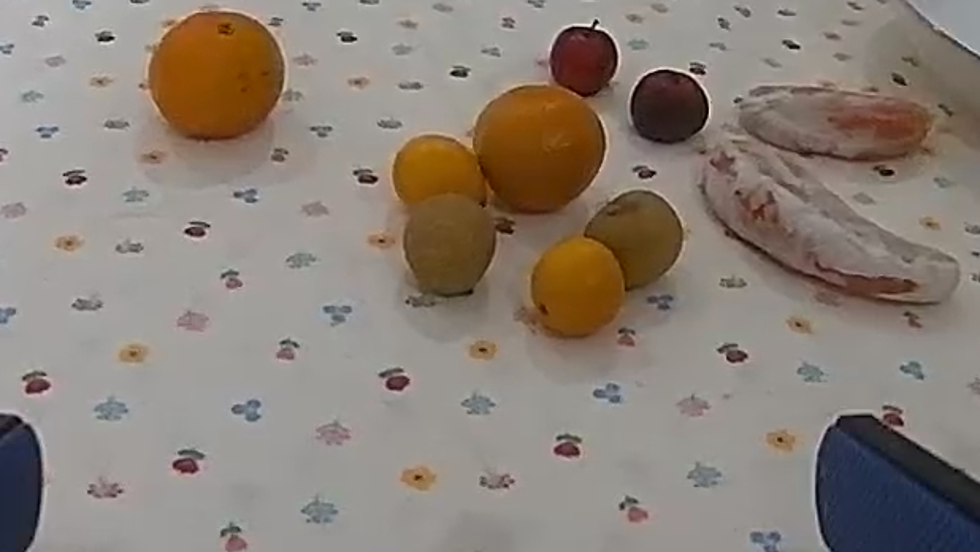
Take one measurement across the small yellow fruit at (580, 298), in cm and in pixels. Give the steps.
True span: about 2.5 cm
Edge pixels: (566, 238), (589, 332)
Apparent span = sqrt((589 - 566)^2 + (332 - 238)^2) = 97 px
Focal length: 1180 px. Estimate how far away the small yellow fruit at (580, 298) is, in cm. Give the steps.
Depth = focal length * true span / apparent span = 1180 * 2.5 / 97 = 30.4 cm
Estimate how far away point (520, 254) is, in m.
0.34
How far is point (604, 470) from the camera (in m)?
0.27
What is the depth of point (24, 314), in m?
0.30
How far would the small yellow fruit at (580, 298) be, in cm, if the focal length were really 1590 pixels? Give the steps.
Depth = focal length * true span / apparent span = 1590 * 2.5 / 97 = 41.0 cm
